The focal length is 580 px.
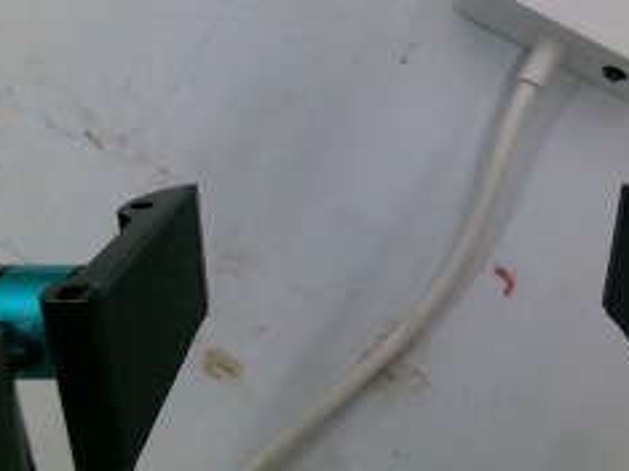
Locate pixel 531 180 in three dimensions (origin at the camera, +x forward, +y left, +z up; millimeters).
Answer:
(214, -82, 21)

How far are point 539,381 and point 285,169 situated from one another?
0.125 metres

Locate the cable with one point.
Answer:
(418,322)

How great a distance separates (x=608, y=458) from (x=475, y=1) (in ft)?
0.569

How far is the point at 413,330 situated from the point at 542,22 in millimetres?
119

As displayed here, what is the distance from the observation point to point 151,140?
0.239 m

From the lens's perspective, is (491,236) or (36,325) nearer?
(36,325)

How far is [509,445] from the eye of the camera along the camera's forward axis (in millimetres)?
210

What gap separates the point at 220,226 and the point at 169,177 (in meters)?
0.029

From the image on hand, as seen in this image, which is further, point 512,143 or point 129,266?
point 512,143

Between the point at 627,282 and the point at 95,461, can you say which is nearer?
the point at 95,461

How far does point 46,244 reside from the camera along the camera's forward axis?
243mm

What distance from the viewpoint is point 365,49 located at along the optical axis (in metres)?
0.227

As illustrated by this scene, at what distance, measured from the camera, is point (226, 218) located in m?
0.232

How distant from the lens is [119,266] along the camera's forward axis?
7.9 centimetres

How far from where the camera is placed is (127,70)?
0.242 m

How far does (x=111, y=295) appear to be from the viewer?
0.246 ft

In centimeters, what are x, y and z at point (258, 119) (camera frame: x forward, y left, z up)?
(23.2, 2.2, 4.7)
